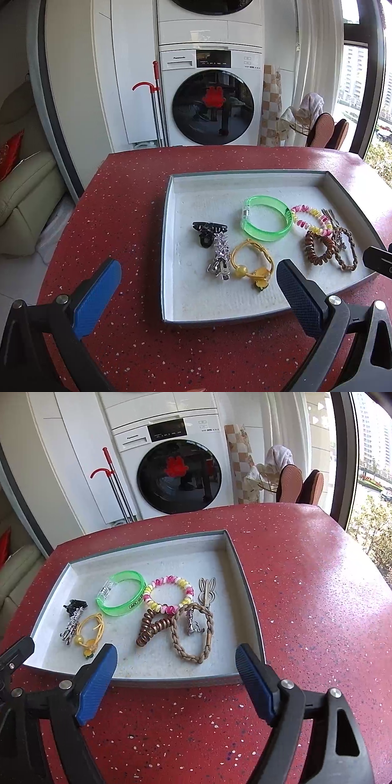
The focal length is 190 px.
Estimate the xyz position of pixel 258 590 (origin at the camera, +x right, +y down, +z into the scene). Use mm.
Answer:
(81, 2, 231)

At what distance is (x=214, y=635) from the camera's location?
19.2cm

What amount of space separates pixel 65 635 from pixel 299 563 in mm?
354

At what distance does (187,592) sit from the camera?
0.738ft

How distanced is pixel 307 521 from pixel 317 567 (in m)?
0.15

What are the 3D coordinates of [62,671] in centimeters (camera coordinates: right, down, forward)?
(-16.8, 10.6, 17.6)

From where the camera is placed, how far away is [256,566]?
260 millimetres

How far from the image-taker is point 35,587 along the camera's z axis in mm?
328

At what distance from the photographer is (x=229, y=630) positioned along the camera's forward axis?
19.4cm

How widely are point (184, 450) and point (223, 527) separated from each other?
2.654ft

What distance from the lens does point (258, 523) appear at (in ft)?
1.12

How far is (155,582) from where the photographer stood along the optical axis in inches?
9.77

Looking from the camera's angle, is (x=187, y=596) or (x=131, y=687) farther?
(x=187, y=596)

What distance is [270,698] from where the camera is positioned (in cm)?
6.3

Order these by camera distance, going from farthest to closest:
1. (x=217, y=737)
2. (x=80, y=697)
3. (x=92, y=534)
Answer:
(x=92, y=534)
(x=217, y=737)
(x=80, y=697)

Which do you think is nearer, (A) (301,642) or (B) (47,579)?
(A) (301,642)

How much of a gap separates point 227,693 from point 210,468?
1.10m

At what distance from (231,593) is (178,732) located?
16.6cm

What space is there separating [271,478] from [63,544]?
90.0 cm

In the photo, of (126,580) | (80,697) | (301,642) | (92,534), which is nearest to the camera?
(80,697)

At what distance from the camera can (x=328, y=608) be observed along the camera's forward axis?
0.20 metres

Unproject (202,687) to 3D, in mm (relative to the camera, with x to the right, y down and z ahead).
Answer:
(8, 94, 158)

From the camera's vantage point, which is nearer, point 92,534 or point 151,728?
point 151,728
